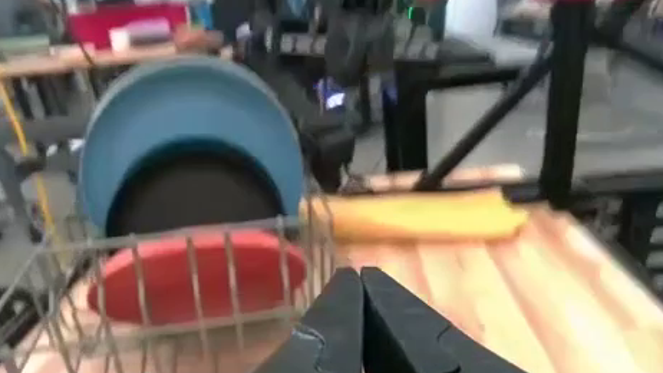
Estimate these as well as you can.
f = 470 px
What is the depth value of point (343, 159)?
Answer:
Around 742 millimetres
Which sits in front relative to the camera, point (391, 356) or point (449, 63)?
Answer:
Point (391, 356)
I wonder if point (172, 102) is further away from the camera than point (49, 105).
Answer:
No
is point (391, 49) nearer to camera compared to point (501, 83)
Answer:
Yes
